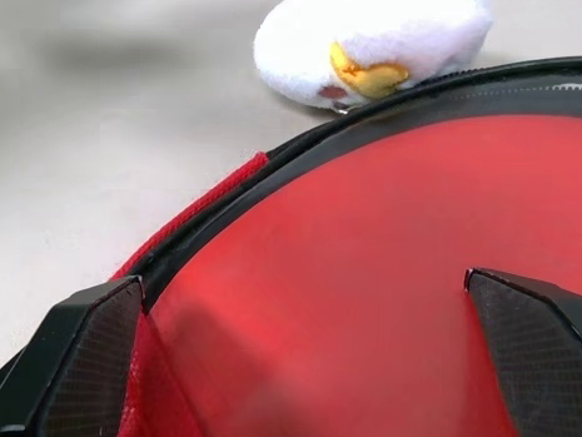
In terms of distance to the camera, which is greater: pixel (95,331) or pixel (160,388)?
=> pixel (160,388)
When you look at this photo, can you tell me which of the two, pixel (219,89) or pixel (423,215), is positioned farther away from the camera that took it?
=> pixel (219,89)
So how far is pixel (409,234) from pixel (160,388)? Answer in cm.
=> 6.6
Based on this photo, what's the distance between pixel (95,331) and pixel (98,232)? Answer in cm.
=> 7.9
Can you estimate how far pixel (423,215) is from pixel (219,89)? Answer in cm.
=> 9.5
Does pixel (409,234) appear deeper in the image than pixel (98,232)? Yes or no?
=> No.
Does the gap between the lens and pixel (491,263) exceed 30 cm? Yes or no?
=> No.
